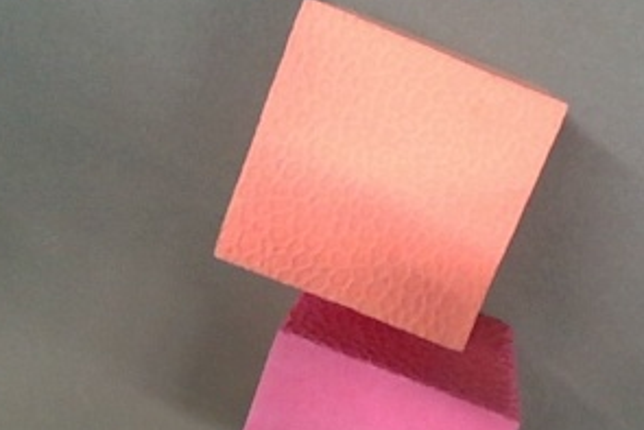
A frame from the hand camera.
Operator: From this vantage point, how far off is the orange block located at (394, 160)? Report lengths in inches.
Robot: Somewhere near 7.1 in.
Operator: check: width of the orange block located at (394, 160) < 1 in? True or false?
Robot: false
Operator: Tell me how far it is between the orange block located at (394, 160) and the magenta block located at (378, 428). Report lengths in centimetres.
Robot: I get 6.3 cm.
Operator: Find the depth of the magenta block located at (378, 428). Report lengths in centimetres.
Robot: Approximately 19.5 cm.
